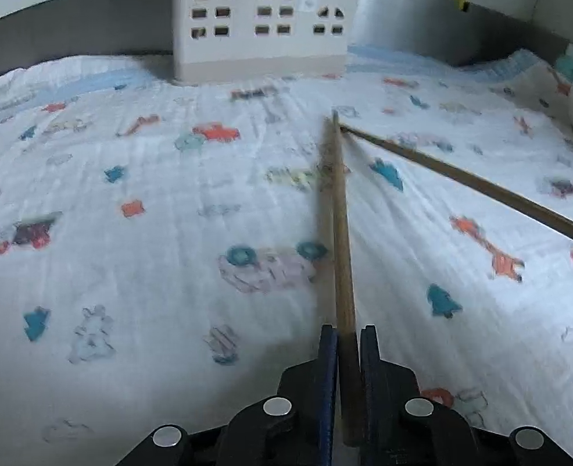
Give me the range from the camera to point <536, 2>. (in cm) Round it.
About 44 cm.

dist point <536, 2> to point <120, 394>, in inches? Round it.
About 31 in apart.

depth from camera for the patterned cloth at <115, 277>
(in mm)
About 150 mm.

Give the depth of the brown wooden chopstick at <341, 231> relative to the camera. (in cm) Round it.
16 cm or so.

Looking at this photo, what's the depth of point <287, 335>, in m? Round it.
Roughly 0.13 m.

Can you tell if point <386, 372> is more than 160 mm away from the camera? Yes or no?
No

